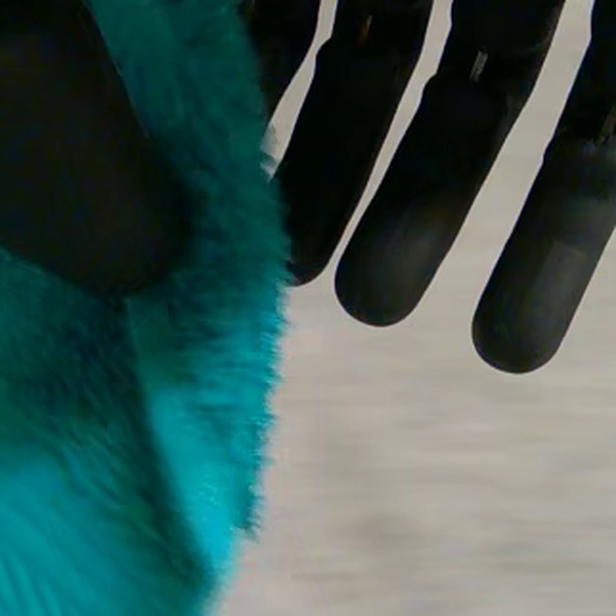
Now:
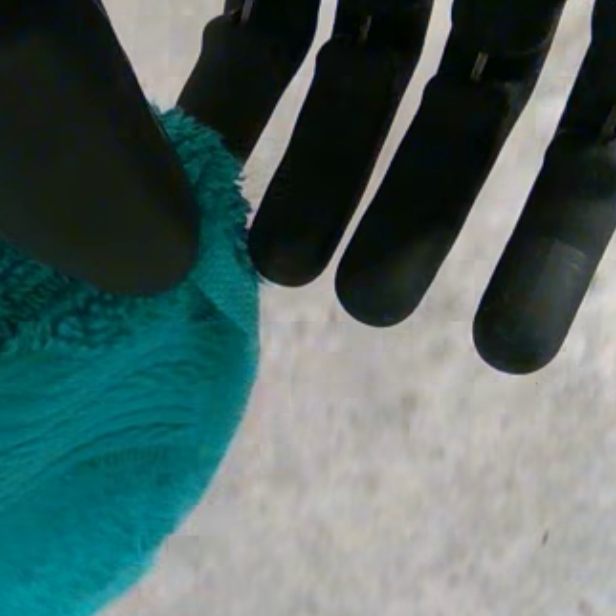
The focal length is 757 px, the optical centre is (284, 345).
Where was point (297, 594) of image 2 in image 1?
[445, 358]
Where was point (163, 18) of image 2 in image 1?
out of view
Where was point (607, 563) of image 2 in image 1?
out of view
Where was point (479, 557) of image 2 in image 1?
out of view
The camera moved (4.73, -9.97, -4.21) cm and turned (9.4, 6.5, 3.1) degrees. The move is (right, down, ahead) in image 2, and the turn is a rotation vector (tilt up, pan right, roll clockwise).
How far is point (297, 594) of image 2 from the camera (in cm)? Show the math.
Same point in image 1: (445, 358)
Lens distortion: small
With the camera's turn undone = (445, 358) rotated by (-9.4, -6.5, -3.1) degrees = (362, 476)
Disparity in y = 476 - 594 = -118 px
Pixels from centre = 476 - 345 = 131 px
Depth = (focal length · move down - pixels from centre · move ahead) / disparity = (757 · (-9.97) - 131 · (-4.21)) / (-118) = (-7547.29 - (-551.51)) / (-118) = -6995.78 / (-118) = 59.3 cm
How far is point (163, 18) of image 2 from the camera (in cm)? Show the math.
Same point in image 1: out of view, so can't triangulate
Estimated depth ≈ 68.4 cm
